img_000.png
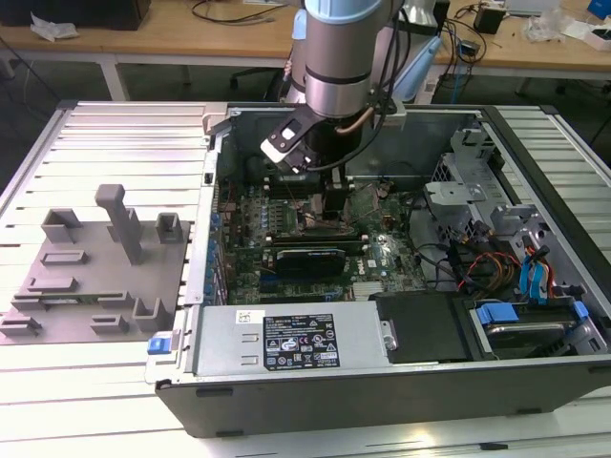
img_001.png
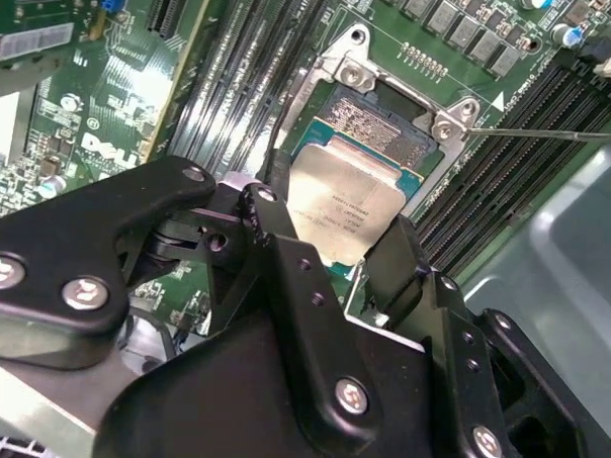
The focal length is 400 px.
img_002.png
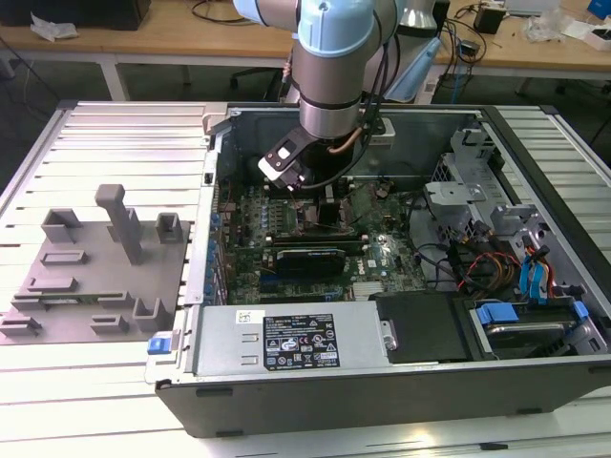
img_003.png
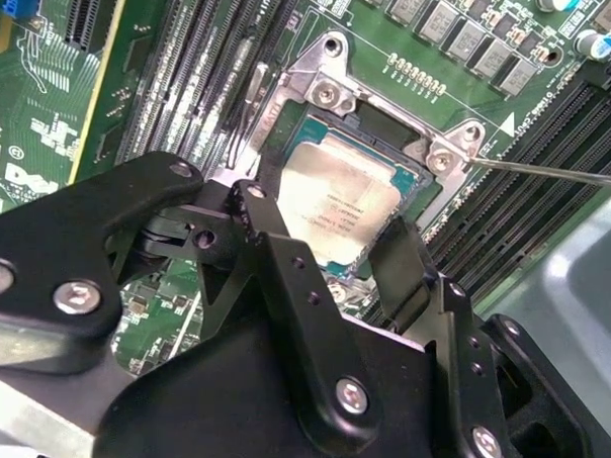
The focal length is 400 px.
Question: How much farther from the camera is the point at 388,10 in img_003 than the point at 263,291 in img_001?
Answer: 1.1 in

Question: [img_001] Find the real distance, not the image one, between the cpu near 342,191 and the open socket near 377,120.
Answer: around 1.9 in

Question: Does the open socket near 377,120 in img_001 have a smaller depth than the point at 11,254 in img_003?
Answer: no

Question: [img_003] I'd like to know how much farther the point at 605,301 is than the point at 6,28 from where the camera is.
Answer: around 0.9 in

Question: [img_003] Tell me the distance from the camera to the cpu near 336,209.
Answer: around 5.8 in

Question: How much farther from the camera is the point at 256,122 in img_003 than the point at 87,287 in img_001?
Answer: 3.0 in

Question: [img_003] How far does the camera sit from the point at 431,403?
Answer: around 3.1 in

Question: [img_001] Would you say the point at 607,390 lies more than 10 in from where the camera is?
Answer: no

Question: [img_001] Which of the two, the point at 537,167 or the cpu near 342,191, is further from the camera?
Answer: the point at 537,167

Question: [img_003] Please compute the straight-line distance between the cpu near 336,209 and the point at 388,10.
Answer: around 2.6 in

